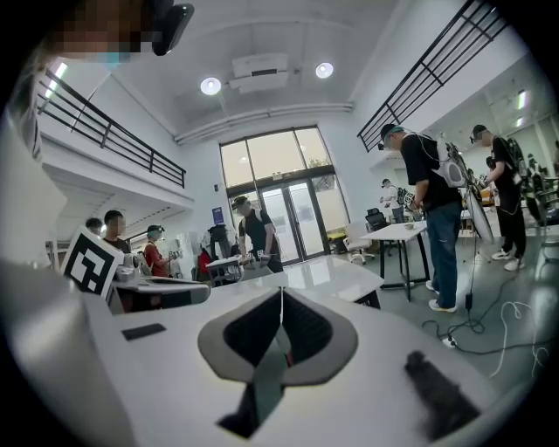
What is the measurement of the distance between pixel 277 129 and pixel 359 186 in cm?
340.5

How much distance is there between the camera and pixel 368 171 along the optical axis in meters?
3.756

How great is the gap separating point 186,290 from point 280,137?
16.475 feet

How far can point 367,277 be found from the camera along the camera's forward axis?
0.611 m

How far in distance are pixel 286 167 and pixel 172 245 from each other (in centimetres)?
413.8

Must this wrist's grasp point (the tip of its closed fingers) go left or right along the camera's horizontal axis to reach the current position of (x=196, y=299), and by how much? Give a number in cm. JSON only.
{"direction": "left", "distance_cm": 10.7}

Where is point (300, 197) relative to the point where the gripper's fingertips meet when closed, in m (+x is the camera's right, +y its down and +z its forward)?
(0.540, -0.855, 3.873)

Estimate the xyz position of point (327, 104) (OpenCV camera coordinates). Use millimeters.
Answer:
(1488, -4013, 3392)

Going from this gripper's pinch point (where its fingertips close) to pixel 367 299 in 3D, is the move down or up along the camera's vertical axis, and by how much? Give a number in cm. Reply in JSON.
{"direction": "down", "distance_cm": 29.2}

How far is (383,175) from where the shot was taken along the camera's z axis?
3.779 metres

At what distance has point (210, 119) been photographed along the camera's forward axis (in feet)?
10.881

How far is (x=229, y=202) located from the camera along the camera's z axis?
12.546 ft

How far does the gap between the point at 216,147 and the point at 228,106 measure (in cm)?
139.6

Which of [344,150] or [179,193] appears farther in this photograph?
[344,150]

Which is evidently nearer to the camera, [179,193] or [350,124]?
[179,193]

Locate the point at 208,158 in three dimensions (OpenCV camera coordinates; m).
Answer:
(-2.406, -2.120, 3.683)

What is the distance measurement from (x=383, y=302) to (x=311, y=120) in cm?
533.0

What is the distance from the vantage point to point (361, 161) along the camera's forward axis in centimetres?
377.4

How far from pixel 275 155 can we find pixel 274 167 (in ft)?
1.403

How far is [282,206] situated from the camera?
3.923 metres

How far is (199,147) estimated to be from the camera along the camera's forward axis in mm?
3681

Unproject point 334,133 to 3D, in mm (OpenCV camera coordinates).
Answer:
(1798, -3126, 3839)

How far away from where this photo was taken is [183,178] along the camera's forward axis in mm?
3514

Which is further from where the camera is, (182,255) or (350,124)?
(350,124)

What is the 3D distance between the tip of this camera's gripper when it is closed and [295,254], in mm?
3839
